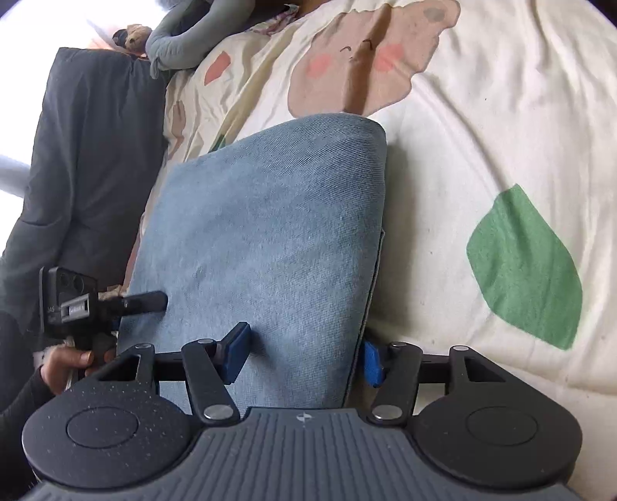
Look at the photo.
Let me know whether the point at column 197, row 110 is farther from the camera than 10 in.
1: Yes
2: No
1
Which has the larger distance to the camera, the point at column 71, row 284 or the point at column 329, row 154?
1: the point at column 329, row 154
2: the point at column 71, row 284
2
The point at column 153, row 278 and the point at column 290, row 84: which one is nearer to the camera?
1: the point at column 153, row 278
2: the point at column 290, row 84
1
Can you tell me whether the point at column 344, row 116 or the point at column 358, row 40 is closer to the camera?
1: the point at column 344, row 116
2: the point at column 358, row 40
1
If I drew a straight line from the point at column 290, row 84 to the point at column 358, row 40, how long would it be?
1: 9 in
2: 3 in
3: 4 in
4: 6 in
3
